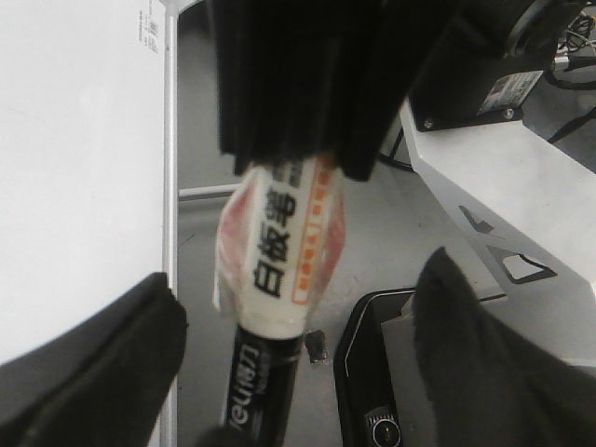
### From where this photo was taken, how far away is the marker at (280, 262)?
9.0cm.

### From where this photo was taken, how far away is the spot at pixel (315, 198)?
8.7cm.

### From where this photo was taken, how far away is the spot at pixel (59, 161)?
36.6cm.

### From where this photo was taken, how far away is the spot at pixel (535, 274)?
48.5cm.

